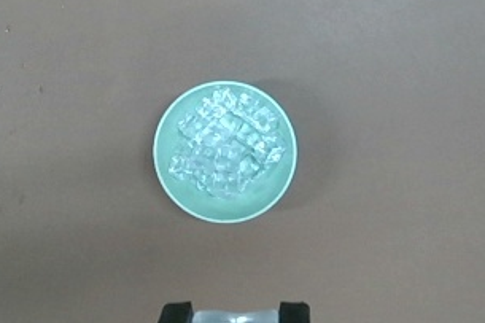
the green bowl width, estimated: 5.3 inches.
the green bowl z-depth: 23.3 inches.
